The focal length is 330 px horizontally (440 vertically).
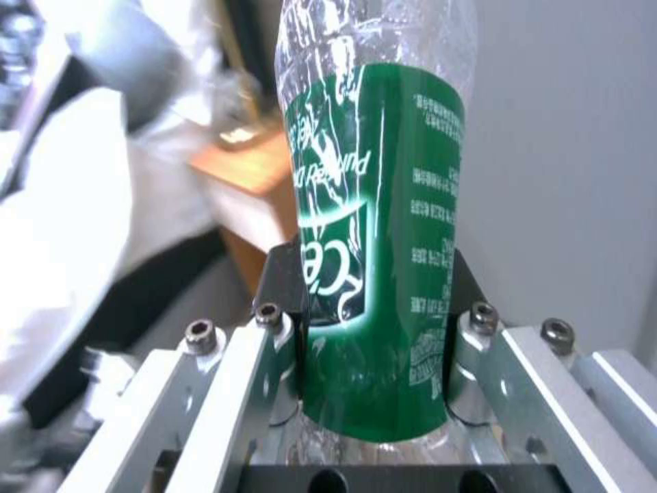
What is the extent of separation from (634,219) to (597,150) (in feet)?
0.287

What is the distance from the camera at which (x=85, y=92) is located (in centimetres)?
55.1

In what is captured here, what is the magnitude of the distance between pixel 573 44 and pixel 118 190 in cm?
67.5

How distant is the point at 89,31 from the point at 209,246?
0.389m

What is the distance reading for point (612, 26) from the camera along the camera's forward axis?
35.5cm

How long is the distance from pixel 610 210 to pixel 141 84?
76.4 cm

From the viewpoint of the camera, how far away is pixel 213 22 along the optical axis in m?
0.664

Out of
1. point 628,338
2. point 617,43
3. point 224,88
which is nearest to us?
point 617,43

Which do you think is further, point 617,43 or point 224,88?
point 224,88

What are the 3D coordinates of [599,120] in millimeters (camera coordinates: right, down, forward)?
(331, -113, 407)

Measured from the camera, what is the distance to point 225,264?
0.856 meters

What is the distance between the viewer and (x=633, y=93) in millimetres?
371

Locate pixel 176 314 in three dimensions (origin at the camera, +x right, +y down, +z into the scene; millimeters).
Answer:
(-365, 126, 787)

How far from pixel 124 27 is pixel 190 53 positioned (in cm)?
11.9

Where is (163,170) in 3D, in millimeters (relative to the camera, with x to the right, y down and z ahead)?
(-329, -108, 651)

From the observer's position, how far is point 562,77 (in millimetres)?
412

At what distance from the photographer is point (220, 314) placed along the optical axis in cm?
87.4

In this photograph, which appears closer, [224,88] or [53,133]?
[53,133]

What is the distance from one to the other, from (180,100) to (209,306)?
1.243ft

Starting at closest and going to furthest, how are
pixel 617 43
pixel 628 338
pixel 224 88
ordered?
pixel 617 43
pixel 628 338
pixel 224 88

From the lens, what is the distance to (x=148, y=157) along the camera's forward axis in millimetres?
617

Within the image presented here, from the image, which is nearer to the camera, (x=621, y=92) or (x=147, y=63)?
(x=621, y=92)

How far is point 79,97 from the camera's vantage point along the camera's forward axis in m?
0.550
